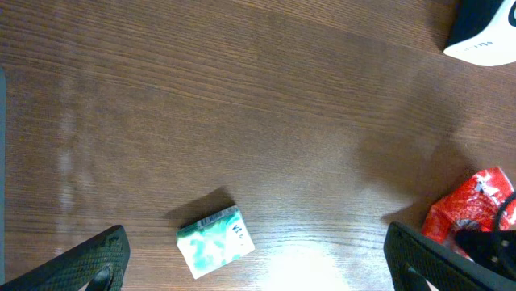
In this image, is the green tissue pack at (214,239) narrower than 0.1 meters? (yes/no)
Yes
